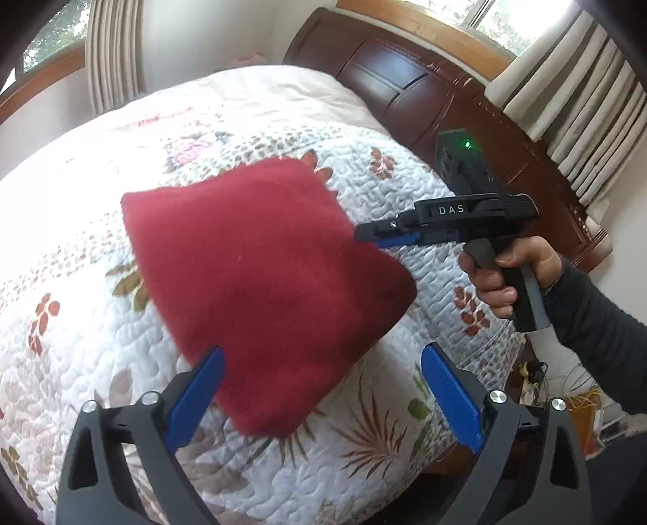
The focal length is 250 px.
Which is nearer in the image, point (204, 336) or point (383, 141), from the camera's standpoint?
point (204, 336)

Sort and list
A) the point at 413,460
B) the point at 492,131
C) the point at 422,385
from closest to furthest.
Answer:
the point at 413,460 → the point at 422,385 → the point at 492,131

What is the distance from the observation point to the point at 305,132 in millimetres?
396

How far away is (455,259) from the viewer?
0.395 m

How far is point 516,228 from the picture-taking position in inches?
6.37

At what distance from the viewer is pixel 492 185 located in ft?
0.553

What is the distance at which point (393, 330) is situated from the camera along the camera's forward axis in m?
0.341

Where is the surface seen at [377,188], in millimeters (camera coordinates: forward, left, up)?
(403, -94, 149)

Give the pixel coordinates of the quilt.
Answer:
(81,323)

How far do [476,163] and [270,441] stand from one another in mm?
314

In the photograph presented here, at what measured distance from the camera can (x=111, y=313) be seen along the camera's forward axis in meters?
0.178

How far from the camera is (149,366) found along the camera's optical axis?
0.565 feet

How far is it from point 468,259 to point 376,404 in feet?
0.595

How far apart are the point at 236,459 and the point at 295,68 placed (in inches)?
47.29

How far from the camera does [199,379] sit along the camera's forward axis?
0.087m

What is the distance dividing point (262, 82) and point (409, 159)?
0.690 meters

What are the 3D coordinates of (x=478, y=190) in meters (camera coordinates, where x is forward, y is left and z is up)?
(0.174, -0.134, 0.074)

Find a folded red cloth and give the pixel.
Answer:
(263, 282)

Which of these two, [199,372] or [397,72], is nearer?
[199,372]
